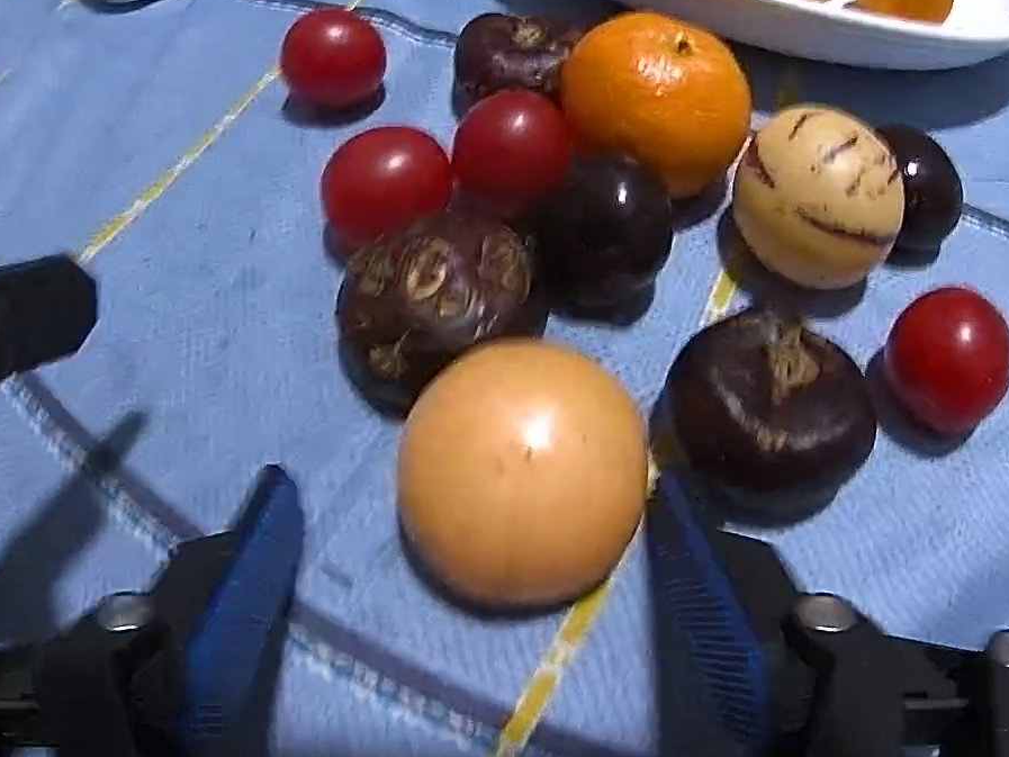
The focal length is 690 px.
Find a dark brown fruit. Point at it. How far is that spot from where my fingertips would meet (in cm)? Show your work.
Where the fingertips would meet: at (484, 492), depth ≈ 12.9 cm
Dark brown fruit: at (451, 282), depth ≈ 13.1 cm
Forward = object depth - fingertip depth = 13.1 - 12.9 = 0.2 cm
Right of the fingertips ≈ -0.6 cm
Down from the fingertips ≈ -4.0 cm
Distance = √(forward² + right² + down²) = √(0.2² + (-0.6)² + (-4.0)²) = 4.0 cm
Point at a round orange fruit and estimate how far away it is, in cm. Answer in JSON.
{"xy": [651, 90], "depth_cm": 14.3}
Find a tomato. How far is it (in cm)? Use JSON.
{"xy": [952, 353], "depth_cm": 11.2}
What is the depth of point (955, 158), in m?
0.176
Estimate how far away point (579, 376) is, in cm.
10.5
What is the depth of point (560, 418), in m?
0.101
